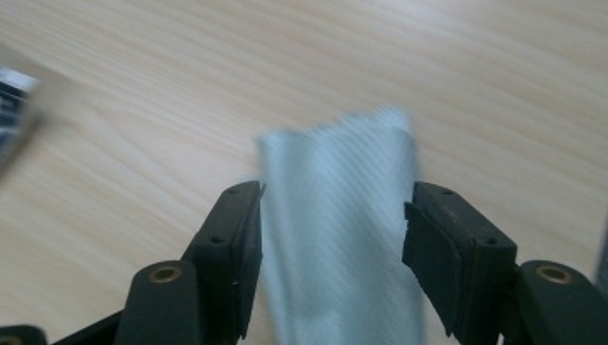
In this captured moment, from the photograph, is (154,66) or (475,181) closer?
(475,181)

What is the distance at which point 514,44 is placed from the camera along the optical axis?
0.183 m

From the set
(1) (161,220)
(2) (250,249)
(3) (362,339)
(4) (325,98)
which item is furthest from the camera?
(4) (325,98)

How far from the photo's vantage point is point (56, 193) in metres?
0.159

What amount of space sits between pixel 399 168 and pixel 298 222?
0.157 feet

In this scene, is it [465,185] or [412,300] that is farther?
[465,185]

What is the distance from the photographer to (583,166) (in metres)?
0.159

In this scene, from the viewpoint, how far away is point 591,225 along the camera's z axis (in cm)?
15.0

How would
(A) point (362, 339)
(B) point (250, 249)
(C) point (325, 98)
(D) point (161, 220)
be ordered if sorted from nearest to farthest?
(B) point (250, 249) → (A) point (362, 339) → (D) point (161, 220) → (C) point (325, 98)

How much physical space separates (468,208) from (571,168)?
110mm

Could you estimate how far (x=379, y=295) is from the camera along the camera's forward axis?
0.450 feet

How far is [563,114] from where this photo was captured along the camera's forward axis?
0.554ft

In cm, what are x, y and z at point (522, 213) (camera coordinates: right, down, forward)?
(9.1, 1.7, 15.2)

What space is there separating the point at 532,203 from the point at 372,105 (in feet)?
0.263

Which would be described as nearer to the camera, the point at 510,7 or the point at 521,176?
the point at 521,176

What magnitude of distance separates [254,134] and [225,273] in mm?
105

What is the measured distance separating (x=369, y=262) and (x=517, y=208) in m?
0.068

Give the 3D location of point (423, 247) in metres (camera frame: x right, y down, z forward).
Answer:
(0.030, 0.019, 0.091)

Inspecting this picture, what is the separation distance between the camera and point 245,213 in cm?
8.3

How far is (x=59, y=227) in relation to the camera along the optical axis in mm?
154

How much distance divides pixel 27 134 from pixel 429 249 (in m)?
0.183

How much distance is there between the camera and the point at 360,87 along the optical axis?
17.6cm

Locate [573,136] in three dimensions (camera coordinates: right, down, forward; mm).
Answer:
(121, -16, 165)
